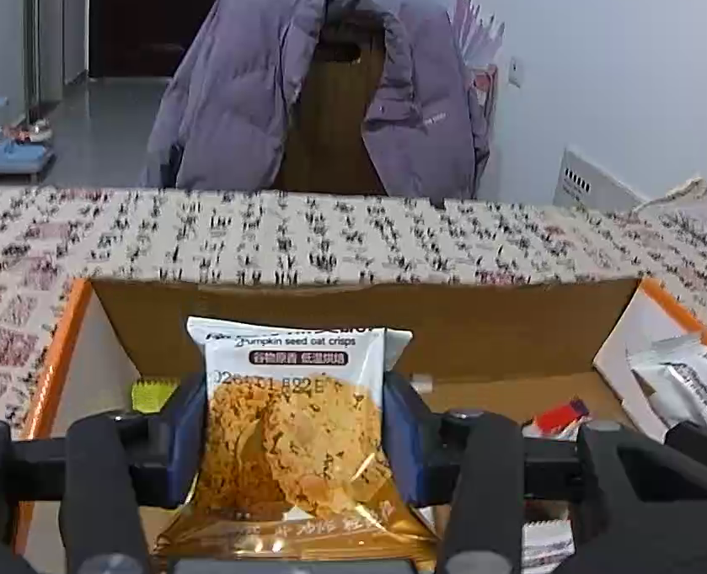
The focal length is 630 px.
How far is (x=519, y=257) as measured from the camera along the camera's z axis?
1.778 ft

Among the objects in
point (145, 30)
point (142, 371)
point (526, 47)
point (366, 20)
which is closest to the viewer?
point (142, 371)

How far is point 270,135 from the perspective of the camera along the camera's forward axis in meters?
1.079

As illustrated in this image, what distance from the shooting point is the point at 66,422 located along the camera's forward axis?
21.9 cm

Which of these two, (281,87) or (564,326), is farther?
(281,87)

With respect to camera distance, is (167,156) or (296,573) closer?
(296,573)

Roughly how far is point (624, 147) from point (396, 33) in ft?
2.038

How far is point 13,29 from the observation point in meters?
2.635

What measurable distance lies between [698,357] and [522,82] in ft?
5.731

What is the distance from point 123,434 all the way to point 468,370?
0.956 feet

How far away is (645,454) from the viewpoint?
90 mm

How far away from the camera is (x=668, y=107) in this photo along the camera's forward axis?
1.150m

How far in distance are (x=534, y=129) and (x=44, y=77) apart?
9.623 feet

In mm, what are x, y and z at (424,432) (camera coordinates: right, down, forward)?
(13, 26, 111)

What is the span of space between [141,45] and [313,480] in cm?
469.3

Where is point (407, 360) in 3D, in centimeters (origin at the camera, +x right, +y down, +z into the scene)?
(3.1, 4.2, 35.5)

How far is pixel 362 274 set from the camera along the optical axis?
481mm

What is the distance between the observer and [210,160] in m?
1.078

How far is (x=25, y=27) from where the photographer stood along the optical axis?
2.837m

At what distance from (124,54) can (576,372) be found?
4559 mm

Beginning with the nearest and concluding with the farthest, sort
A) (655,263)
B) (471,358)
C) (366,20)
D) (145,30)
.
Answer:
(471,358) → (655,263) → (366,20) → (145,30)

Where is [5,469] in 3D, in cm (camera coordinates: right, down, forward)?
(-5.1, 2.8, 8.1)
